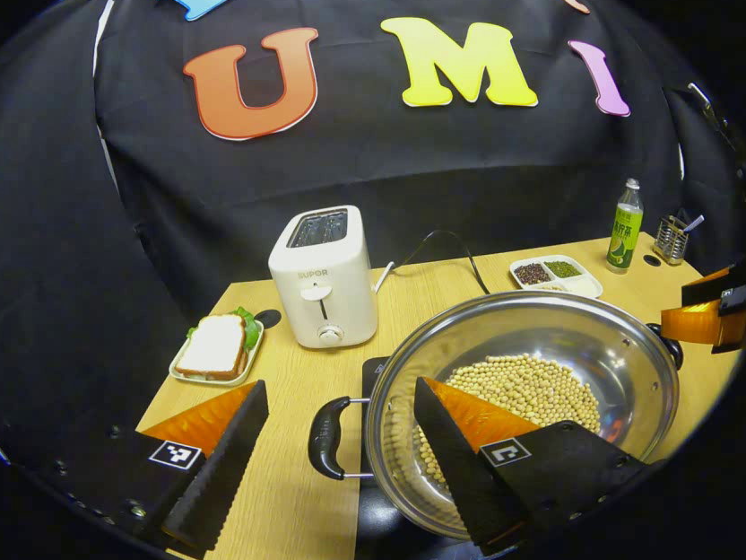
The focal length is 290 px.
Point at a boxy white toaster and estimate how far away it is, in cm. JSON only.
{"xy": [323, 283], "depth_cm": 32.5}
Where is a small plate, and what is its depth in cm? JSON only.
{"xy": [227, 383], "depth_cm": 32.1}
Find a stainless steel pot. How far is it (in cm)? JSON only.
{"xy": [528, 404], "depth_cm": 19.0}
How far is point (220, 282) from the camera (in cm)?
68.7
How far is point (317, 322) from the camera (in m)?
0.353
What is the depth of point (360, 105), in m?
0.483
